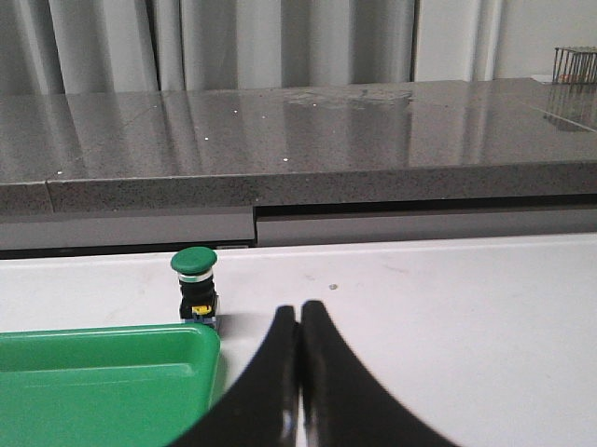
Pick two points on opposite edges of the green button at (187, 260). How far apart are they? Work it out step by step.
Real span: about 3.7 cm
Opposite edges: (171, 260), (215, 260)
Span in the image = 215 - 171 = 44 px
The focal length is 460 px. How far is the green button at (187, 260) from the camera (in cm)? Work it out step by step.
Depth = focal length * real span / span in the image = 460 * 3.7 / 44 = 38.7 cm
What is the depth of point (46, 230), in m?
0.55
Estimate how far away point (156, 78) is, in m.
1.10
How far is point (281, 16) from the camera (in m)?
1.04
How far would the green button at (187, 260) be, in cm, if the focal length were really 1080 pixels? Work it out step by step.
Depth = focal length * real span / span in the image = 1080 * 3.7 / 44 = 90.8 cm
